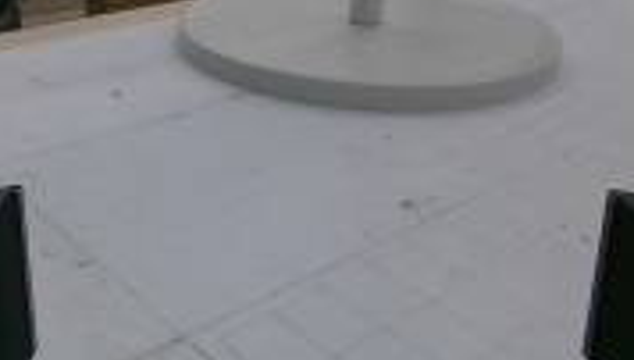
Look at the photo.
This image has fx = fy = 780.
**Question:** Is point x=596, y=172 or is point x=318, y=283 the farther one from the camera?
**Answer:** Point x=596, y=172 lies farther out.

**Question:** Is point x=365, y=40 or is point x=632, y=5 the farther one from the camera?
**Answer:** Point x=632, y=5 lies farther out.

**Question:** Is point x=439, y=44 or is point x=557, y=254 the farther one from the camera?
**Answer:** Point x=439, y=44 lies farther out.

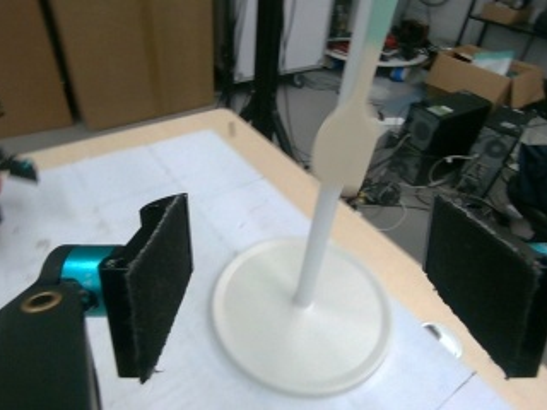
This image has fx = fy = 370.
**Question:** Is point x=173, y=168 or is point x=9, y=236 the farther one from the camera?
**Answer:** Point x=173, y=168 lies farther out.

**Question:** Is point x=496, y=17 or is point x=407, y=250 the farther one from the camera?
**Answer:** Point x=496, y=17 lies farther out.

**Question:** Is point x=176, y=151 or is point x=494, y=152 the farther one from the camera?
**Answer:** Point x=494, y=152 lies farther out.

